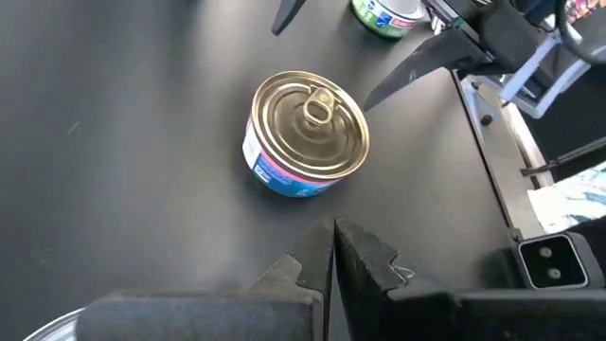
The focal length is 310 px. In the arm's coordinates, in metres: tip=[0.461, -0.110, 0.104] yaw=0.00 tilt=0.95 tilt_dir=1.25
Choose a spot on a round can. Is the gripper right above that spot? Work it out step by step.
Round can: at (306, 145)
Spot straight below the gripper: (257, 280)
Error right in the picture: about 0.013 m
Error up in the picture: about 0.075 m
Picture right, in the arm's axes = (cos(yaw), sin(yaw)) = (cos(0.00), sin(0.00)) = (1.000, 0.000)
Picture up, in the arm's axes = (-sin(yaw), cos(yaw)) = (0.000, 1.000)
Move = error right * picture right + error up * picture up = 0.013 * (1.000, 0.000) + 0.075 * (0.000, 1.000) = (0.013, 0.075) m
Target = tip + move = (0.461, -0.110) + (0.013, 0.075) = (0.474, -0.035) m
Length of the move = sqrt(0.013^2 + 0.075^2) = 0.076 m
Lined up (within 0.02 m)? 0.076 >= 0.02, so no
